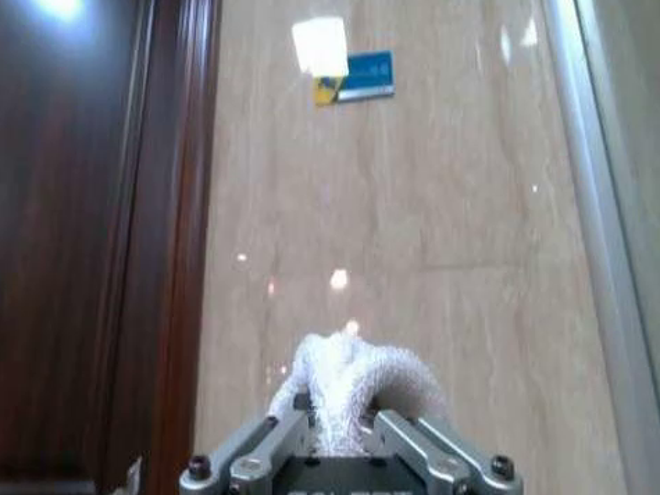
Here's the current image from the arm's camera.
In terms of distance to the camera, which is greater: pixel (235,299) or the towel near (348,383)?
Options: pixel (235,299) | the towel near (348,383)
pixel (235,299)
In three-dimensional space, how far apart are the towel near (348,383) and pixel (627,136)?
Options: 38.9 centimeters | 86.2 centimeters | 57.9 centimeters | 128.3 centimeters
57.9 centimeters
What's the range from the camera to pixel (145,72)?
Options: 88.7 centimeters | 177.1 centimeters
88.7 centimeters
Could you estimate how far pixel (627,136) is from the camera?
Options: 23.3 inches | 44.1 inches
23.3 inches
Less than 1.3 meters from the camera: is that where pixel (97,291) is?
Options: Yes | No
Yes
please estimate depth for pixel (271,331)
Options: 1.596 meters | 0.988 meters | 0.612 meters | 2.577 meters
0.612 meters
